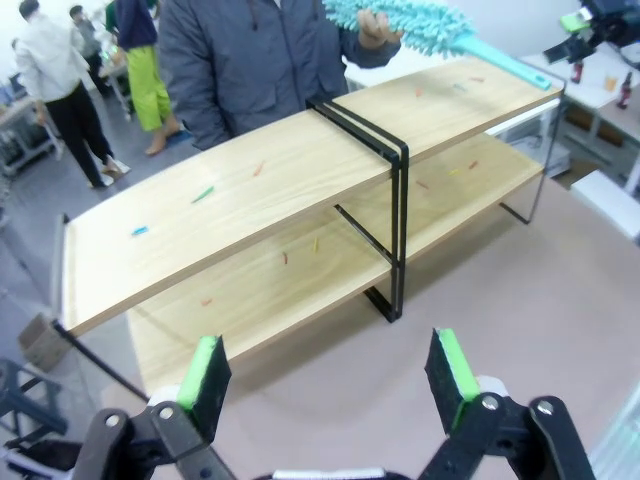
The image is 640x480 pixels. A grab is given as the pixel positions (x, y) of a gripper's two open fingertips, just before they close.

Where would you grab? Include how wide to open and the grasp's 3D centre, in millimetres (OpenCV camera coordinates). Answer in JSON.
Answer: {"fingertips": [[340, 144], [385, 126]], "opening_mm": 70, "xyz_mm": [55, -139, 442]}

